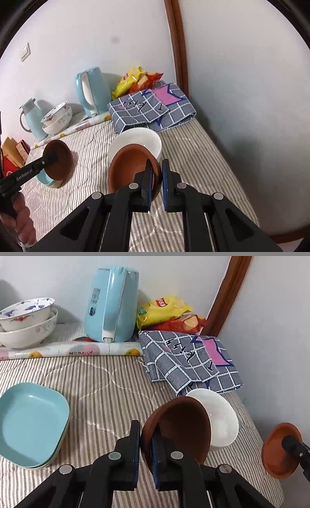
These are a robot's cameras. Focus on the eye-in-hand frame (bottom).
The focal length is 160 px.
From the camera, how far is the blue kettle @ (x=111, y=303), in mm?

278

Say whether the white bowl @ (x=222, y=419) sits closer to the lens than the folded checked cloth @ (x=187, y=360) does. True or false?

true

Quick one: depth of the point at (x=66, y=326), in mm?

428

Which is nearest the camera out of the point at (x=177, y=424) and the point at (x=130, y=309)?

point at (x=177, y=424)

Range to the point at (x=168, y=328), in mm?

454

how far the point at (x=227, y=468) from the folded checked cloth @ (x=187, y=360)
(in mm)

343

